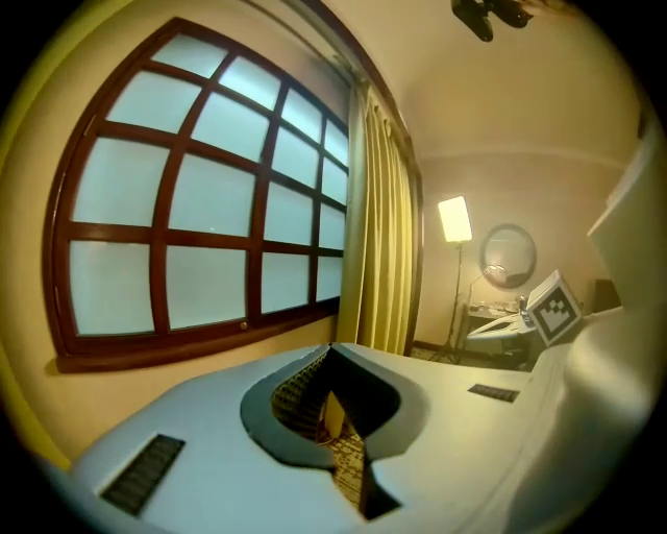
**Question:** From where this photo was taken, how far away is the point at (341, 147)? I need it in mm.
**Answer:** I'd say 829 mm.

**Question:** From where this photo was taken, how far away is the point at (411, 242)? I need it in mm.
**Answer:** I'd say 1517 mm.

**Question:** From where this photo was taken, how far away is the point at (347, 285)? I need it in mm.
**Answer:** I'd say 731 mm.

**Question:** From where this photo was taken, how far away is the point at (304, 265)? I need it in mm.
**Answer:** I'd say 669 mm.

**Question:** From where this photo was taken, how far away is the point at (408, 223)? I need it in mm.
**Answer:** I'd say 1428 mm.

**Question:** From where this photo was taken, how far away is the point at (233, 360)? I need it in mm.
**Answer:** I'd say 413 mm.

